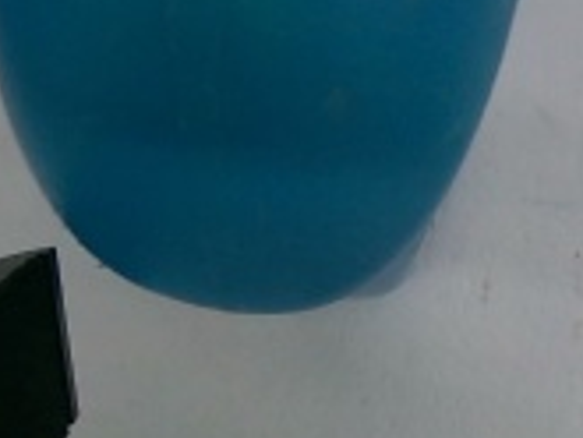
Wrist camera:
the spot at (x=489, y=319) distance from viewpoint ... 22 centimeters
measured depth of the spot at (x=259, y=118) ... 6 centimeters
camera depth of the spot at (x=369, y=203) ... 7 centimeters
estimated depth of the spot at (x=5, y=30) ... 7 centimeters
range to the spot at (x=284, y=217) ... 7 centimeters
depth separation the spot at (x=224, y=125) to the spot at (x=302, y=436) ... 16 centimeters
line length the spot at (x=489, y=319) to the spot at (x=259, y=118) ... 17 centimeters
